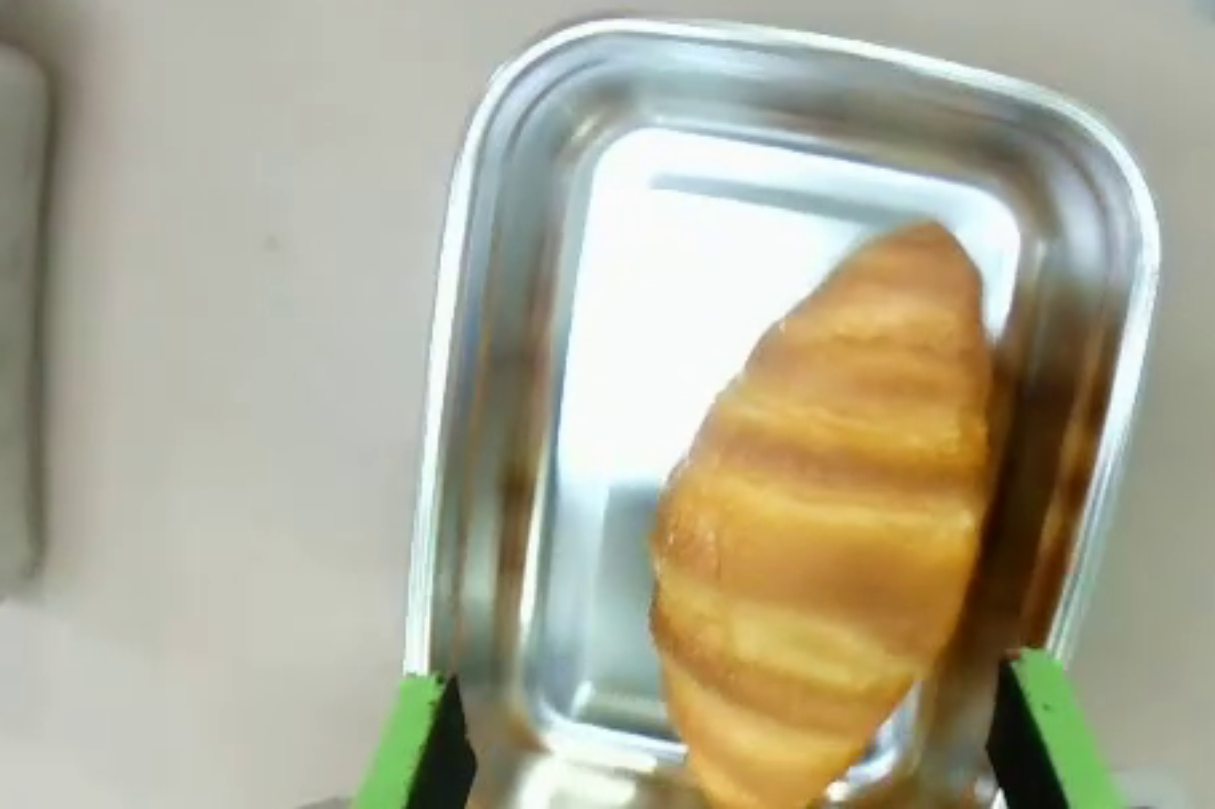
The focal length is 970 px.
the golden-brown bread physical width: 66 millimetres
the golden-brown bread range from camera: 185 millimetres
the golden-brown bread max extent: 127 millimetres
